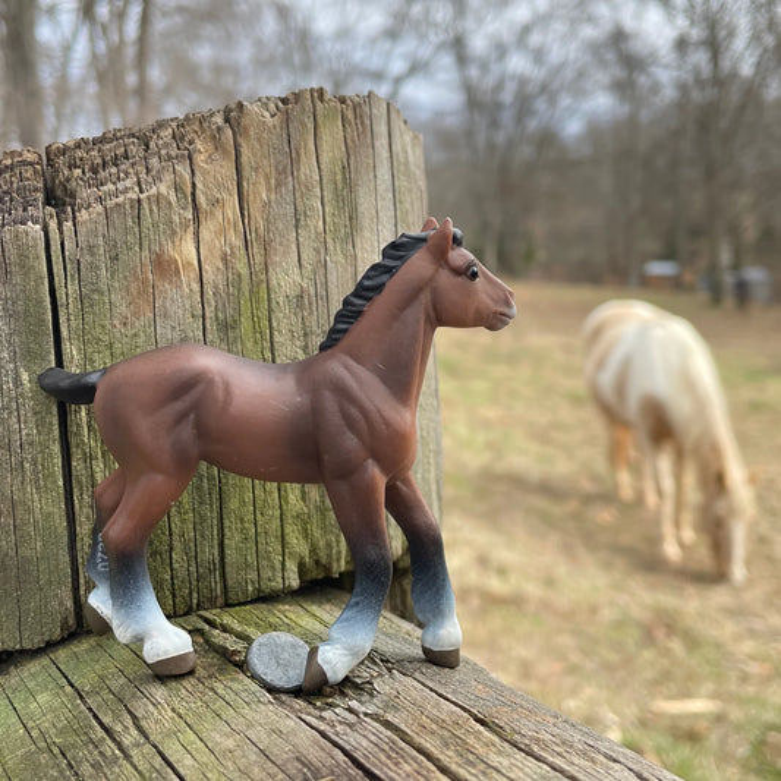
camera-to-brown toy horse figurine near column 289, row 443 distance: 196mm
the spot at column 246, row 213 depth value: 231mm
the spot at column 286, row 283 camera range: 236mm
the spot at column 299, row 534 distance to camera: 244mm
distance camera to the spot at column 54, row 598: 226mm
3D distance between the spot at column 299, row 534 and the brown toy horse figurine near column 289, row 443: 53mm
